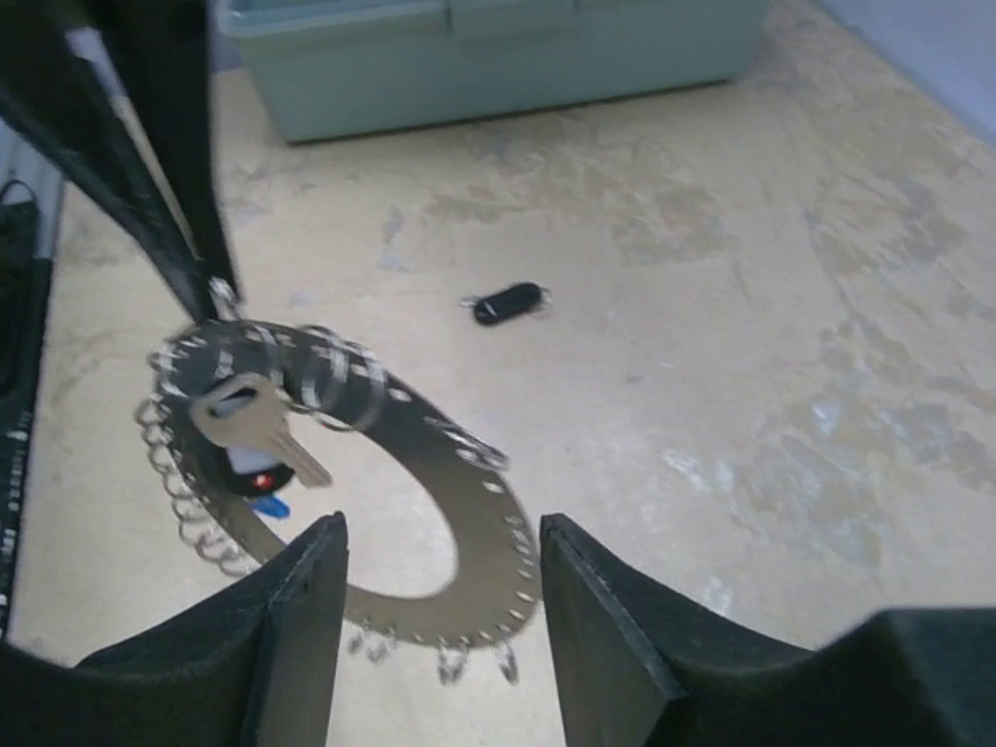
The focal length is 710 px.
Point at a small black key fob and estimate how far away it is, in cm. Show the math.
Location: (520, 298)
Edge pixels: (473, 316), (544, 291)
Size in pixels = sqrt((544 - 473)^2 + (316 - 291)^2) = 75 px
Physical size ≈ 5.1 cm
Distance = focal length * physical size / size in pixels = 710 * 5.1 / 75 = 48.3 cm
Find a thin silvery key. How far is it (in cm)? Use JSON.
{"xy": [249, 428], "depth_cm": 18.4}
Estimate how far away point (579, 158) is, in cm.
56.1
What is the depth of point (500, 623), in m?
0.22
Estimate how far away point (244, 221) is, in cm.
55.3
